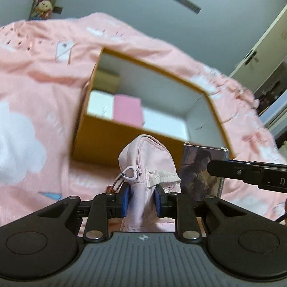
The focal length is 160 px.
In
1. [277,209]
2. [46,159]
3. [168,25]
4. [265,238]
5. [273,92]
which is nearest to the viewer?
[265,238]

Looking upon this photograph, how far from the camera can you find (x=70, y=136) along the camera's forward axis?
9.79 inches

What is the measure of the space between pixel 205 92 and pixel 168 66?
25.0 centimetres

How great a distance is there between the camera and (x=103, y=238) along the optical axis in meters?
0.057

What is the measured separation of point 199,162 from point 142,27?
195.0 cm

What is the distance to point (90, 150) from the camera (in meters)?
0.240

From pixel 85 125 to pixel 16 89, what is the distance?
0.127 m

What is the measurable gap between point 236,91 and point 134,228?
50.03 inches

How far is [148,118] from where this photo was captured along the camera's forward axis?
1.350ft

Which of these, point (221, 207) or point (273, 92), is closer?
point (221, 207)

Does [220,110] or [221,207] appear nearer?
[221,207]

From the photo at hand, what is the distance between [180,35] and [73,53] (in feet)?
5.835

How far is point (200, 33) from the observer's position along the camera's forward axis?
5.277ft

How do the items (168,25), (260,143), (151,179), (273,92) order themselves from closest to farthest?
(151,179) → (260,143) → (168,25) → (273,92)

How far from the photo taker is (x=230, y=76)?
1812 mm

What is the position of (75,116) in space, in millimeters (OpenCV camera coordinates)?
(-124, -50, 280)

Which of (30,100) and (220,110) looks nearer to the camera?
(30,100)

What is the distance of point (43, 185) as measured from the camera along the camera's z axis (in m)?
0.154

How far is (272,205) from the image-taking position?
0.283 m

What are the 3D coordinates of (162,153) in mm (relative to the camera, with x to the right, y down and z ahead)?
(19, 10, 158)

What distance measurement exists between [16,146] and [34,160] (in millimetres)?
26

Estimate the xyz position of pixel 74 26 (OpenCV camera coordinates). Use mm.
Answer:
(-239, -414, 434)

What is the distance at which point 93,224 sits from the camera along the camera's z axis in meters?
0.068
